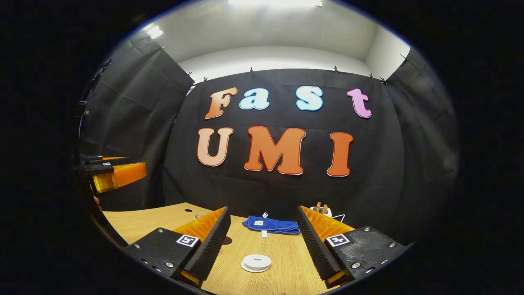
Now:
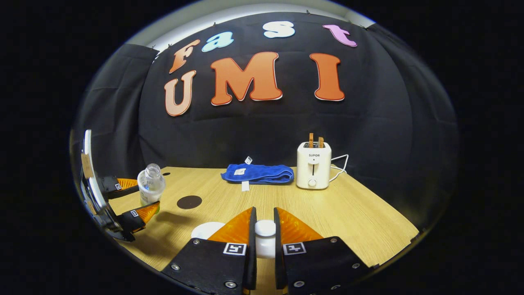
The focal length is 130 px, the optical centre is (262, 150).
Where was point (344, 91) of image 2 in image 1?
[350, 168]
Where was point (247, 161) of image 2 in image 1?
[264, 215]
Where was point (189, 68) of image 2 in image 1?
[226, 122]
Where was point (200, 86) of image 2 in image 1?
[235, 146]
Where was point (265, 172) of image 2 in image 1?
[279, 225]
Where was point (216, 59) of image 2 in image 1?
[253, 124]
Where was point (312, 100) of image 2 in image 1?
[324, 176]
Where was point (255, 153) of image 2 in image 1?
[270, 209]
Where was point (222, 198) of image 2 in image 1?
[248, 240]
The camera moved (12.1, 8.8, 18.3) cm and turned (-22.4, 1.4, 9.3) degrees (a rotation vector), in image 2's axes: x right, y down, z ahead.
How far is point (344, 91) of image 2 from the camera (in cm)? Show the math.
Match in image 1: (350, 168)
Lens distortion: too large to triangulate
Depth by eye ≈ 46.7 cm
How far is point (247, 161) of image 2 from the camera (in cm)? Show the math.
Match in image 1: (264, 215)
Lens distortion: too large to triangulate
Depth by eye ≈ 69.0 cm
